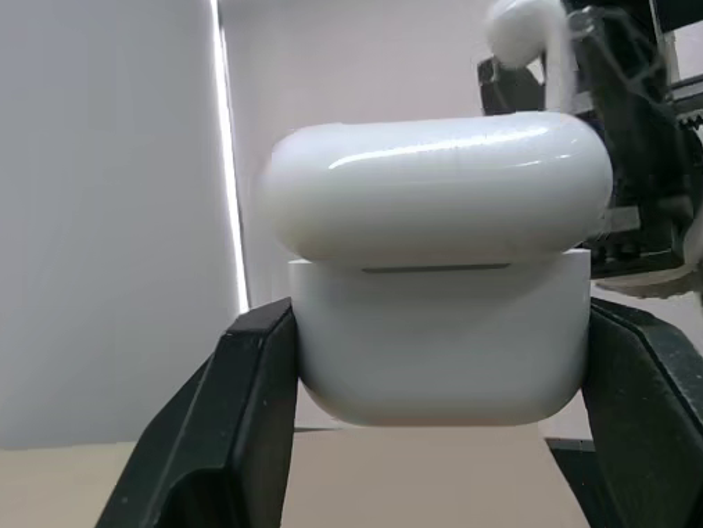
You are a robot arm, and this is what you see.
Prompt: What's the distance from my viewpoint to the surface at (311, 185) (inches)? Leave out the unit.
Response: 2.9

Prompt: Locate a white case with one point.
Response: (440, 258)

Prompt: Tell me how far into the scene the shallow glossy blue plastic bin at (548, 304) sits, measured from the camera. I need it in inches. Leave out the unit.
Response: not visible

